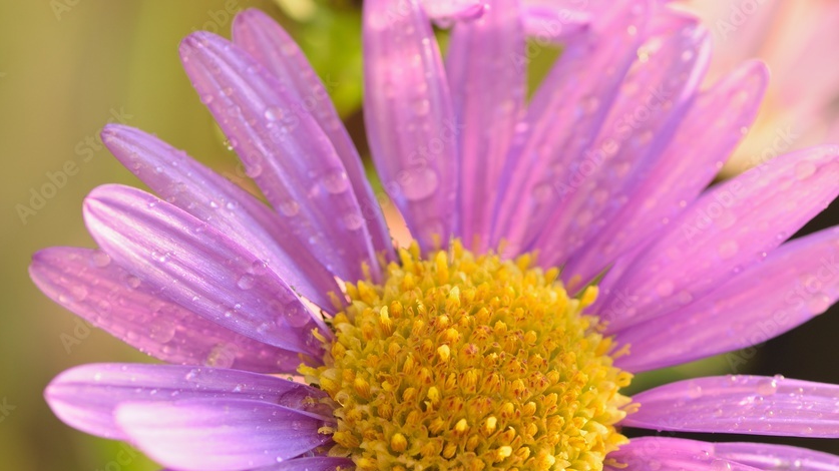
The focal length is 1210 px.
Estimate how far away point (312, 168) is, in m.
0.061
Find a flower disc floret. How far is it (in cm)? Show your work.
Position in the image: (471, 393)
Edges: (330, 324), (606, 453)
Size in the image = sqrt((606 - 330)**2 + (453 - 324)**2) = 305 px
True size ~ 1.5 cm
Distance from the camera = focal length * true size / size in the image = 1210 * 1.5 / 305 = 6.0 cm
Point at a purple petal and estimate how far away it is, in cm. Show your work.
Position in the image: (157, 384)
Edges: (45, 398), (318, 390)
Size in the image = sqrt((318 - 45)**2 + (398 - 390)**2) = 273 px
True size ~ 1.2 cm
Distance from the camera = focal length * true size / size in the image = 1210 * 1.2 / 273 = 5.3 cm
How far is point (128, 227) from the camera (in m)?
0.053
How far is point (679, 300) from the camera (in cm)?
6.5
